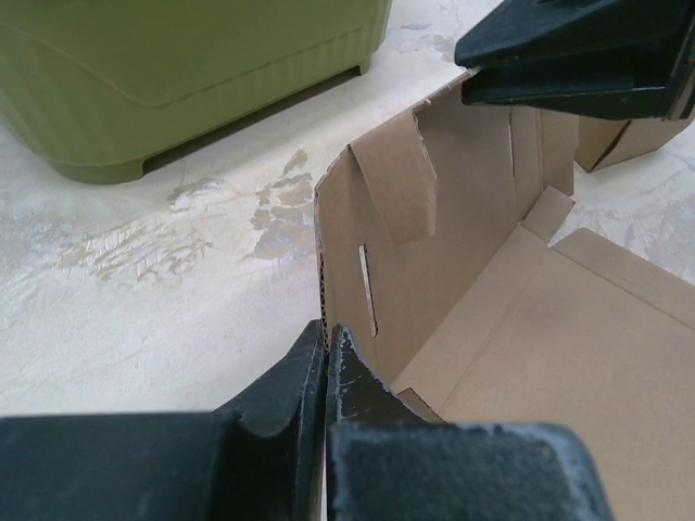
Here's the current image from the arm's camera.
**Where along the depth axis is the point at (669, 132), counting from the camera?
[A] 116.5 cm
[B] 67.3 cm
[C] 38.9 cm**
C

**What is the direct line distance between the point at (160, 278) and the point at (669, 132)?
[A] 70.2 cm
[B] 45.4 cm**
B

**Would the point at (228, 228) be more than 69 cm from the camera in this shot?
[A] No
[B] Yes**
A

**What's the depth to the point at (326, 102)?
[A] 18.5 cm
[B] 40.3 cm**
B

**What distance separates the point at (449, 454) from the camera?
[A] 1.1 cm
[B] 1.9 cm
[C] 3.2 cm**
C

**Is the point at (572, 403) more than 10 cm from where the picture was taken?
[A] Yes
[B] No**
A

**Distance from the point at (449, 454) to the point at (326, 102)?
[A] 40.9 cm
[B] 147.6 cm
[C] 77.7 cm**
A

**camera to the point at (631, 493) distance pls
[A] 23.6 cm
[B] 9.4 cm
[C] 14.9 cm
[D] 37.5 cm**
A

